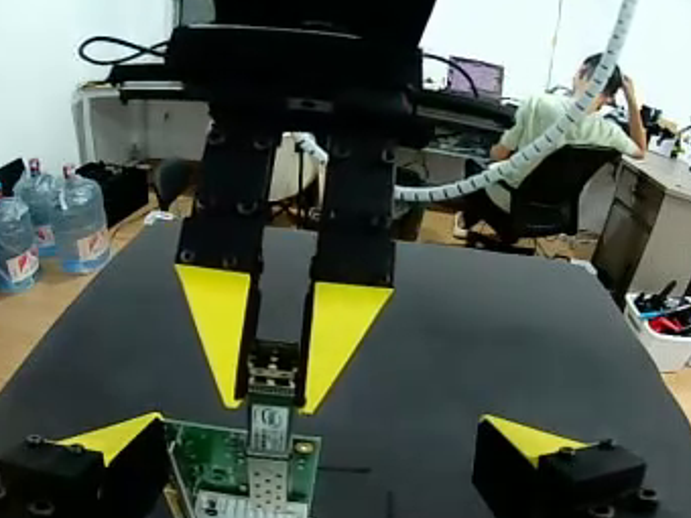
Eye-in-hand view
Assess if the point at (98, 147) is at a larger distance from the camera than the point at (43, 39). yes
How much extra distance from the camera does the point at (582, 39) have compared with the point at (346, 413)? 2.05 meters
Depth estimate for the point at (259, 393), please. 0.12 meters
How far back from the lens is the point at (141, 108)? 2.93 meters
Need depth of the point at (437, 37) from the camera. 2.60 meters
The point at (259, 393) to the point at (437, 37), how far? 3.00 meters
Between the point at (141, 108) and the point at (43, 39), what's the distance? 1.20 meters
